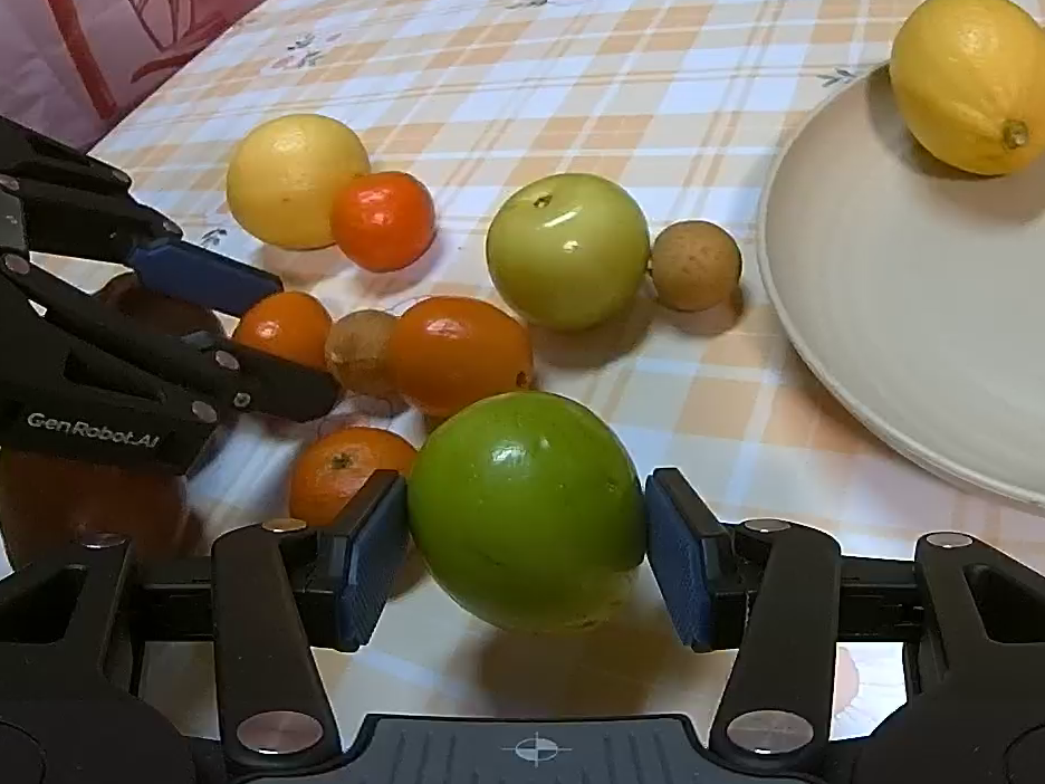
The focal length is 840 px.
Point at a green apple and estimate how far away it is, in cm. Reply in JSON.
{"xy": [525, 505], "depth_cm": 12.5}
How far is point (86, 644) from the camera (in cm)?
6.4
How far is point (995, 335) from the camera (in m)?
0.194
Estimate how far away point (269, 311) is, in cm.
26.3
